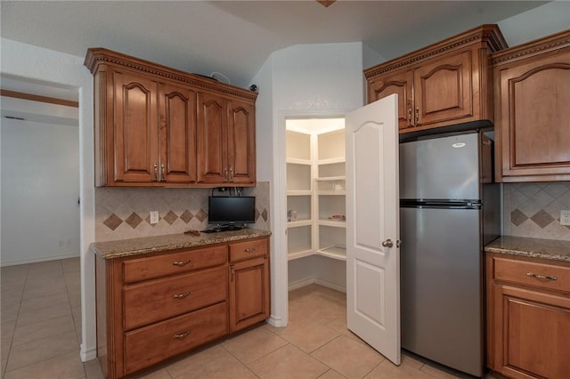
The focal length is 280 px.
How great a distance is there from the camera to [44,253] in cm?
529

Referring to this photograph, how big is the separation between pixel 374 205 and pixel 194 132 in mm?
1709

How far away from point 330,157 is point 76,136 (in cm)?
522

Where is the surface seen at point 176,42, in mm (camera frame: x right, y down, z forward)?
(-944, -1286, 2400)

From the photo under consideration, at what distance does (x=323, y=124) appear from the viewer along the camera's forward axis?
148 inches

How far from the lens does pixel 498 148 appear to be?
204cm

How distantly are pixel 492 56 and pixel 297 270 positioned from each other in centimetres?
307

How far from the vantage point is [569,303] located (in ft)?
5.27

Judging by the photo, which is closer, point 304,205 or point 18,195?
point 304,205

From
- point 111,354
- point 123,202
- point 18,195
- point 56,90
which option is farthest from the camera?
point 18,195

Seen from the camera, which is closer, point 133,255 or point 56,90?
point 133,255

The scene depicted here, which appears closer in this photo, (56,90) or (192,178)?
(192,178)

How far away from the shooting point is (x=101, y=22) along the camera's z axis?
208 centimetres

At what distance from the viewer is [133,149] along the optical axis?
2.20 m

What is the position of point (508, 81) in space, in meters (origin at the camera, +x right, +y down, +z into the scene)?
(1.61, -0.78, 1.98)

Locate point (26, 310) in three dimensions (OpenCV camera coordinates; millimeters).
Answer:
(-2921, 1372, 3105)

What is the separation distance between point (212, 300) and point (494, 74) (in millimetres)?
2826

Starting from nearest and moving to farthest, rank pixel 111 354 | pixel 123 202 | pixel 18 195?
pixel 111 354, pixel 123 202, pixel 18 195

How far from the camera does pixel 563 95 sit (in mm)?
1795

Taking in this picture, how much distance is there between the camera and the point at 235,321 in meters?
2.48

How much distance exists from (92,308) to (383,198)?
99.0 inches

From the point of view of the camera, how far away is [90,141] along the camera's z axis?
227cm

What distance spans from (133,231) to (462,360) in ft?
9.10
